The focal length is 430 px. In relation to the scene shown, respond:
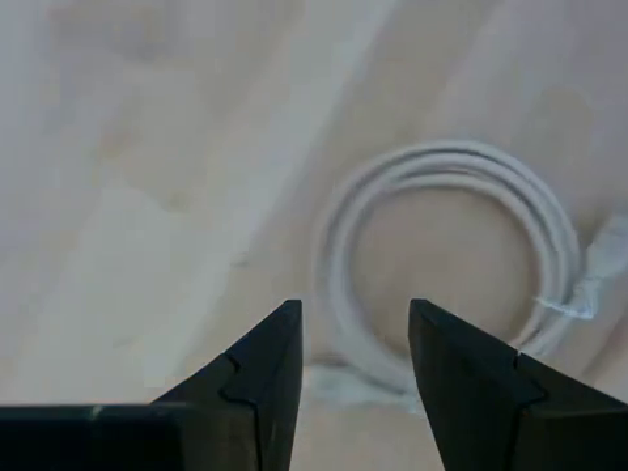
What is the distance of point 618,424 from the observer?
0.042 metres

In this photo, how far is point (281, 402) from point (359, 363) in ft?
0.561

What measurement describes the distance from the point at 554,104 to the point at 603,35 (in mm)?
41

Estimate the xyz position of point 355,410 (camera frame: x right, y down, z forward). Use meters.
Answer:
(0.023, 0.099, 0.239)

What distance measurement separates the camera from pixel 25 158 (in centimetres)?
27.4

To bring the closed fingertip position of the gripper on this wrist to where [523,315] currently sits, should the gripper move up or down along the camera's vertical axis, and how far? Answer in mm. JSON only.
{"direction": "down", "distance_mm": 23}

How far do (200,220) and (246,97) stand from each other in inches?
3.05

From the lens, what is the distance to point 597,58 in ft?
0.714

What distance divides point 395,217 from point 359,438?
127mm

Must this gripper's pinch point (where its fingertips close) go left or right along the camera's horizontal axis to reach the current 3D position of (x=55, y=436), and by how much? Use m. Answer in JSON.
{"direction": "left", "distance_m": 0.032}

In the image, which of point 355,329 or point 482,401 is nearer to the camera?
point 482,401

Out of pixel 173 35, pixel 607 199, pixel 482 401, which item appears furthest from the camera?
pixel 173 35

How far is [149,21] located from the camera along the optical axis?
259mm

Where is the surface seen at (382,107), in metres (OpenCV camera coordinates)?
(0.038, -0.071, 0.236)

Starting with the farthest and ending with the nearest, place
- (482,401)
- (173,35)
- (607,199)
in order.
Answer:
(173,35), (607,199), (482,401)

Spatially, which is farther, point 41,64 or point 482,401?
point 41,64

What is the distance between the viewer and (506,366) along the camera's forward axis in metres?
0.069

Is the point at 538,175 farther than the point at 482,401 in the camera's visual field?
Yes

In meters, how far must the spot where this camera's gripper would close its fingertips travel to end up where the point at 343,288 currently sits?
0.131

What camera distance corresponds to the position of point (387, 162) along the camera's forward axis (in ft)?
0.769

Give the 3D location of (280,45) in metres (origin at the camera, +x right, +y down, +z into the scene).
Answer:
(-0.019, -0.110, 0.245)

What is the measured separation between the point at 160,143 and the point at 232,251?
0.263 feet

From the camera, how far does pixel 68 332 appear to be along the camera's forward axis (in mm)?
269

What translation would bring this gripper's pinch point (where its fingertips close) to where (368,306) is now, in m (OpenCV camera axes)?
(0.020, 0.020, 0.128)

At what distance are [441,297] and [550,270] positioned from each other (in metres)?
0.058

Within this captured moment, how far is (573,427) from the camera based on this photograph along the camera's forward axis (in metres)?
0.048

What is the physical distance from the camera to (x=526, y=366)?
69 mm
